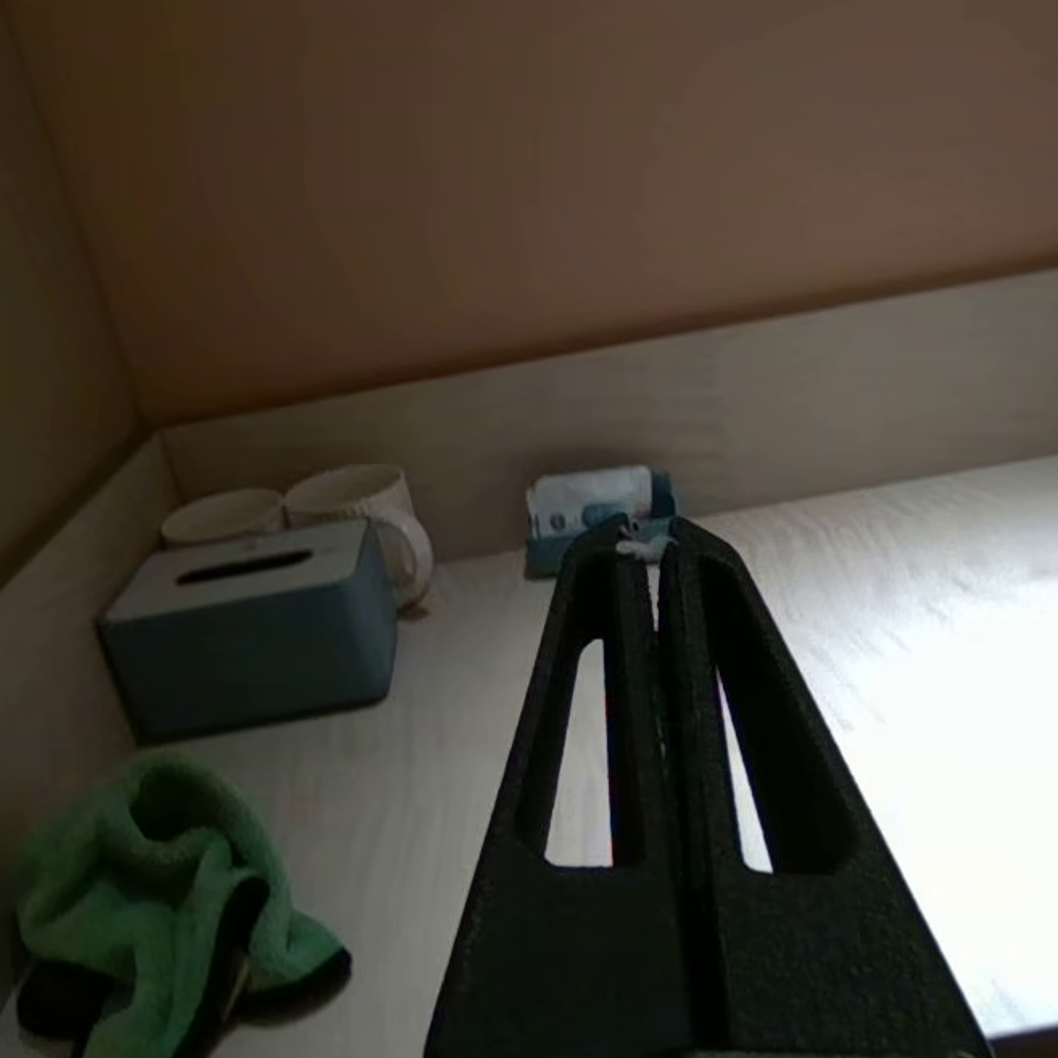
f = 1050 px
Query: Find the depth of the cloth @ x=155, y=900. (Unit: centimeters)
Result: 45.4 cm.
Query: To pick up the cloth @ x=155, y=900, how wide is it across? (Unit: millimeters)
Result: 137 mm.
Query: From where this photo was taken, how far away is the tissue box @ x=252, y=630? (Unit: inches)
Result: 24.7 in.
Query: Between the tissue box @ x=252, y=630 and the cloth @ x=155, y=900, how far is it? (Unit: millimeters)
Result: 207 mm.
